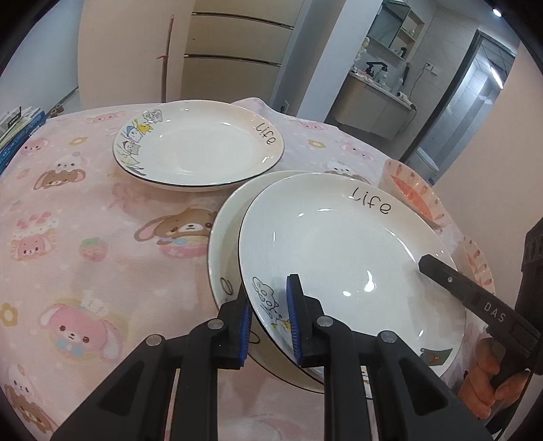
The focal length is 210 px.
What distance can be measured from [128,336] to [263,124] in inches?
11.25

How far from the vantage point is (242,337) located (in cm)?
7.2

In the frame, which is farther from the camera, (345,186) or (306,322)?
(345,186)

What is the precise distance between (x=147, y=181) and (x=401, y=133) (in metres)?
2.23

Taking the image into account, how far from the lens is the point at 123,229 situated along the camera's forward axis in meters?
0.14

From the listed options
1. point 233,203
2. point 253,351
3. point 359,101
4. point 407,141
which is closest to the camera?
point 253,351

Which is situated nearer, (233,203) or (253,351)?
(253,351)

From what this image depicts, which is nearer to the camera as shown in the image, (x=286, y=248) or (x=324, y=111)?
(x=286, y=248)

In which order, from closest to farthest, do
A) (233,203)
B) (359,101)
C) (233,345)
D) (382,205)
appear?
(233,345) < (233,203) < (382,205) < (359,101)

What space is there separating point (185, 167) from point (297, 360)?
0.698 ft

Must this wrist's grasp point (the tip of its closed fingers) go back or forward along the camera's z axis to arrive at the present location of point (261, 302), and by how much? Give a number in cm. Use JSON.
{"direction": "back", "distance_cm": 2.9}

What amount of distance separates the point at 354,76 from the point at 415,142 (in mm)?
1000

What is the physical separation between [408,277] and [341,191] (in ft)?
0.36

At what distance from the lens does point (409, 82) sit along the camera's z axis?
1345 millimetres

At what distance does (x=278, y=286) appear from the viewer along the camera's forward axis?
0.421 feet

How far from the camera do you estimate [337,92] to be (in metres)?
1.16

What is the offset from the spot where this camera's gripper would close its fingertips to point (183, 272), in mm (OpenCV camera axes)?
(-64, -3, 11)

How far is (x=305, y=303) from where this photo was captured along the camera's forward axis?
0.09 m

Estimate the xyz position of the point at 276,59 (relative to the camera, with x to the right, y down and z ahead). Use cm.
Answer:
(2.7, -90.5, 84.3)

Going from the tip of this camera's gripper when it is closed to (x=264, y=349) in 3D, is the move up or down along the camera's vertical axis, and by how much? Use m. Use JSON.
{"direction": "down", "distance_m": 0.026}

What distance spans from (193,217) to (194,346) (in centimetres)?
12.3

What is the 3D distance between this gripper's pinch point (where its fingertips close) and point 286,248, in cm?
3.2

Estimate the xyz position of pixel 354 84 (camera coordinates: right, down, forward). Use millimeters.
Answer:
(588, -1023, 1137)

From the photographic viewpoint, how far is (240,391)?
105 mm

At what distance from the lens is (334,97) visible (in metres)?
1.20

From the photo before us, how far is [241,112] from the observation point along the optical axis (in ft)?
0.90

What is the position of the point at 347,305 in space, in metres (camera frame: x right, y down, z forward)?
(0.058, 0.058, 0.143)
